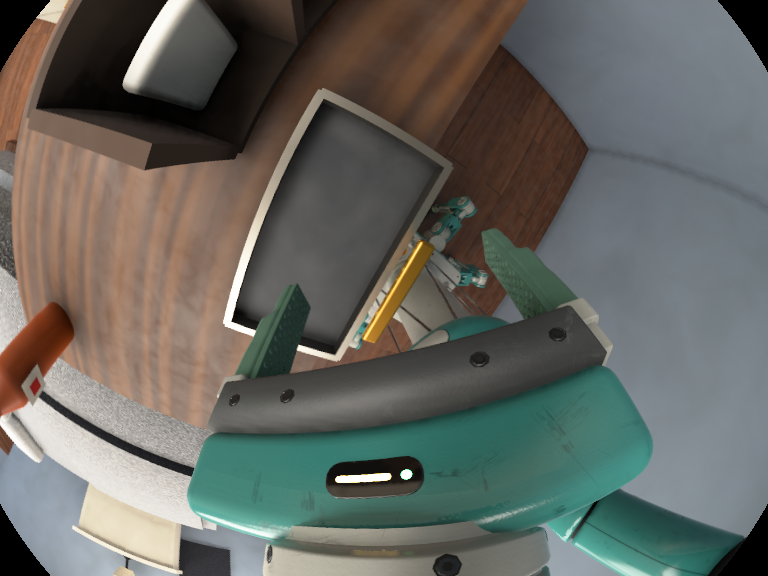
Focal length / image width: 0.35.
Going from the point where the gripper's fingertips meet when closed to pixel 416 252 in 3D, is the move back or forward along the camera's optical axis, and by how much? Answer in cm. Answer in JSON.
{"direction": "forward", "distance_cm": 2.6}

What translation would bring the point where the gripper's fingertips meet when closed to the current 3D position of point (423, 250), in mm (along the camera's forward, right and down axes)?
(26, 23, -16)

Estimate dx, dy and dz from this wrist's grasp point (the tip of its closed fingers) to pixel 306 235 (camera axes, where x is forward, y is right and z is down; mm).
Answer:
(28, -59, -28)

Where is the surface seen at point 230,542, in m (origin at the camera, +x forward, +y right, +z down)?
(1.608, -1.711, 2.838)

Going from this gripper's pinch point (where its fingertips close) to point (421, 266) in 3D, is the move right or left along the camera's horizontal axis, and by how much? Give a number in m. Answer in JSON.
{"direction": "right", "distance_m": 0.022}

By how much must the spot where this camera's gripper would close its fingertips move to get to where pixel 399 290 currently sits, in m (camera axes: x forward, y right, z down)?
(0.036, 0.007, 0.011)

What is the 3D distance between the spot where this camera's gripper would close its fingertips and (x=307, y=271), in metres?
0.074

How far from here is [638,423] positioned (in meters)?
0.028

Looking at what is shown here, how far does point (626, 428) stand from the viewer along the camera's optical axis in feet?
0.095

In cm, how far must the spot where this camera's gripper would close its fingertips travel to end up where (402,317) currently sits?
59.4

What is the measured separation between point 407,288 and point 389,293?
0.044 feet

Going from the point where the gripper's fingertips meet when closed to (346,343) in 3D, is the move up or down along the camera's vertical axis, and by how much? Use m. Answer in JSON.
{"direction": "down", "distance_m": 0.056}

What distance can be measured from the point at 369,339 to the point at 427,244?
85 millimetres

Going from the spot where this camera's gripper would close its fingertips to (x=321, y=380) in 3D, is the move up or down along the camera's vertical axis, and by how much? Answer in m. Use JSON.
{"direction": "down", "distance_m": 0.034}

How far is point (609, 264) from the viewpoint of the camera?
92.2 centimetres

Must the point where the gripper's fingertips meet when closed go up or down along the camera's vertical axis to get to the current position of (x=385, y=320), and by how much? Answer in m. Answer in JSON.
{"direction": "down", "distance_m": 0.034}

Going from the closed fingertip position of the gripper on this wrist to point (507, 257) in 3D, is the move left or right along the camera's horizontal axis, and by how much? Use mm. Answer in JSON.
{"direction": "right", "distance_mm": 52}

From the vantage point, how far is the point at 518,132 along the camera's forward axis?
3.333ft

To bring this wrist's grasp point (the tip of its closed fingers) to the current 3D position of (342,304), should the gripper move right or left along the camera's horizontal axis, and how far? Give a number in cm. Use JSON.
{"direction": "left", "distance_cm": 3.7}
